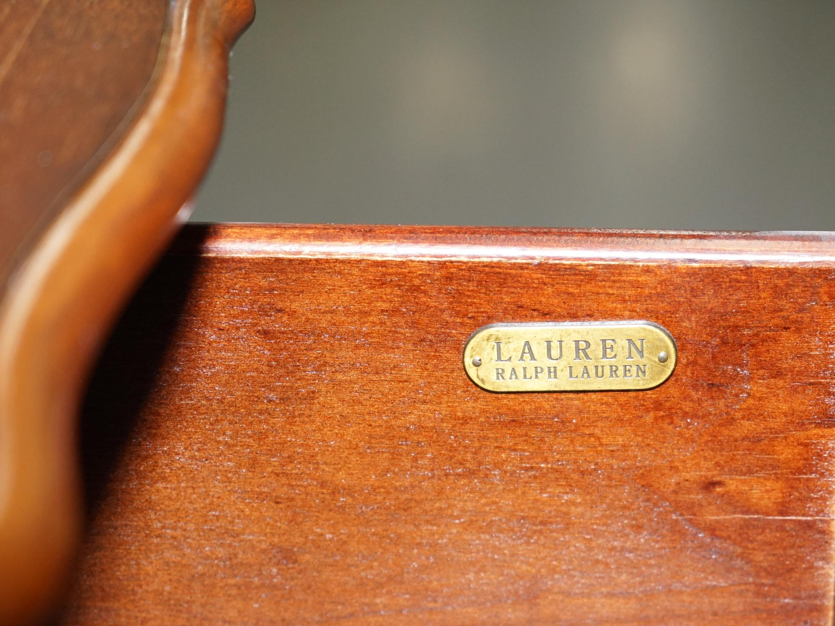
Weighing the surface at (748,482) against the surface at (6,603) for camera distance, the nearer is the surface at (6,603).
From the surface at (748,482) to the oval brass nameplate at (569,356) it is 5.4 centimetres.
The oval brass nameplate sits 31.4 centimetres from the camera.
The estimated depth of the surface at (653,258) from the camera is 30.7 centimetres.
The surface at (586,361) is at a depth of 31.3 centimetres.
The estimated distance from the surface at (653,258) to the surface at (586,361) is 2.9 centimetres.
